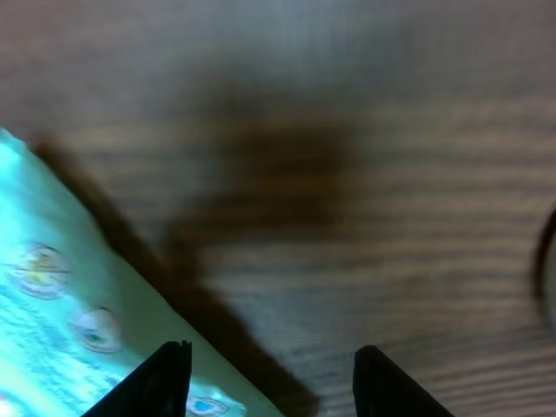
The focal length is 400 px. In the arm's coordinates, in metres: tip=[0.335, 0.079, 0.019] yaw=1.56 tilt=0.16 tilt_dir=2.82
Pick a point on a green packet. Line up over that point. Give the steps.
Green packet: pixel (28, 318)
Where the gripper would land: (269, 309)
Gap right in the image ≈ -0.063 m
Gap up in the image ≈ 0.006 m (measured parallel to the ground, though from here the point appears below the landing spot)
Image right, in the arm's axes = (cos(yaw), sin(yaw)) = (cos(1.56), sin(1.56)) = (0.011, 1.000)
Image up, in the arm's axes = (-sin(yaw), cos(yaw)) = (-1.000, 0.011)
Move = gap right · image right + gap up · image up = -0.063 · (0.011, 1.000) + 0.006 · (-1.000, 0.011) = (-0.007, -0.063) m
Goal = tip + move = (0.335, 0.079) + (-0.007, -0.063) = (0.328, 0.016) m
Distance to move = √((-0.007)² + (-0.063)²) = 0.063 m
Lined up to begin with (within 0.02 m)? 0.063 ≥ 0.02, so no
